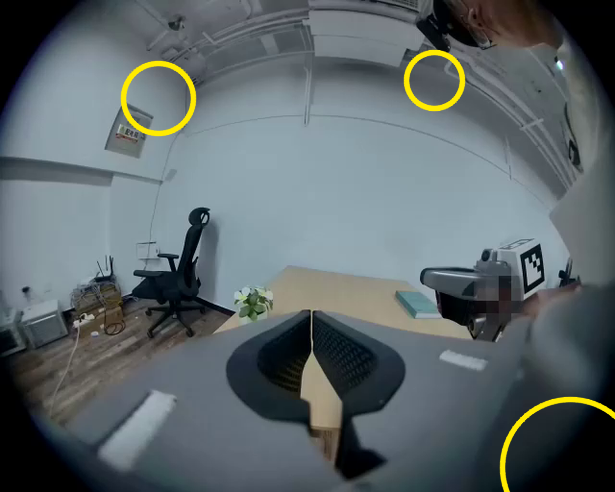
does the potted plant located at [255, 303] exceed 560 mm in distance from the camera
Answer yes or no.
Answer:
No.
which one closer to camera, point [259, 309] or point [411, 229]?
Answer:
point [259, 309]
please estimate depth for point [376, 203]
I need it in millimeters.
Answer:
1062
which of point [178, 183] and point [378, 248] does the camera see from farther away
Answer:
point [178, 183]
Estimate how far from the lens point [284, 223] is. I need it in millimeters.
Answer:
1182
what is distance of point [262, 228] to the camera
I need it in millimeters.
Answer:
1215
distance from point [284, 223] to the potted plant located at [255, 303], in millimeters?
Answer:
876
